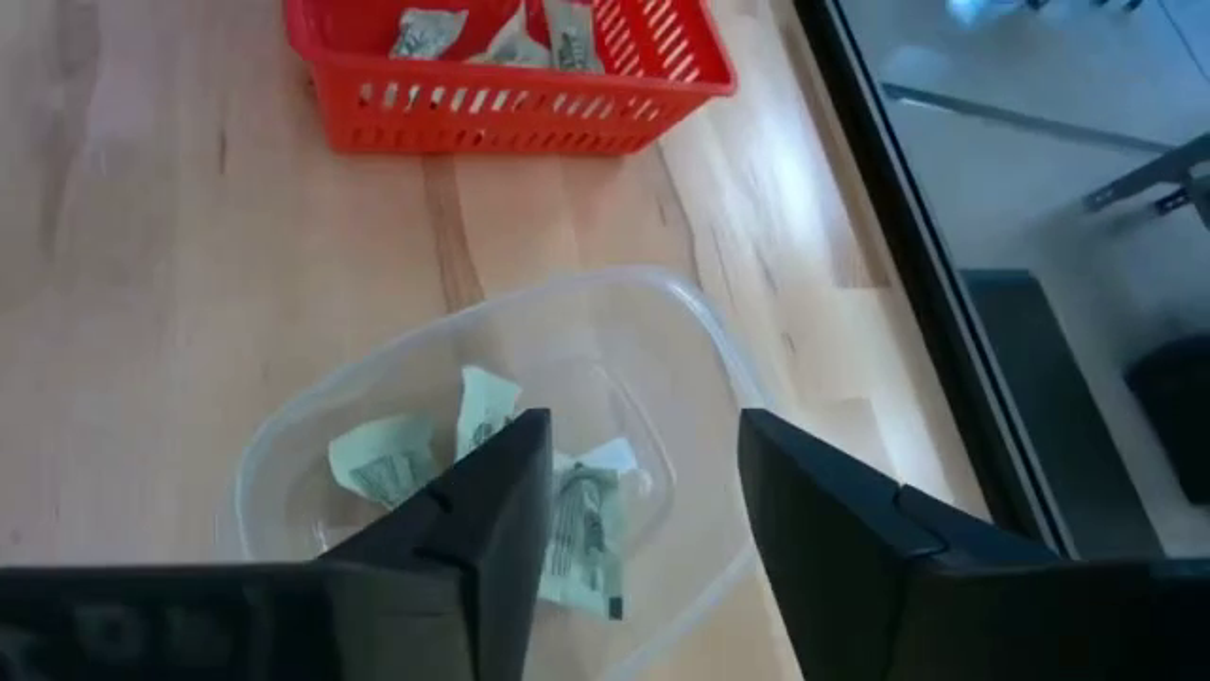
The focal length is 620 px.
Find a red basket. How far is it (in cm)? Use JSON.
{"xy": [401, 104], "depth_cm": 19.0}
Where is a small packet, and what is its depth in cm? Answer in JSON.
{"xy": [418, 40], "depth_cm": 22.7}
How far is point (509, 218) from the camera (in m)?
0.232
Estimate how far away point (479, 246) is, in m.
0.222
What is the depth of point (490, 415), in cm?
18.2
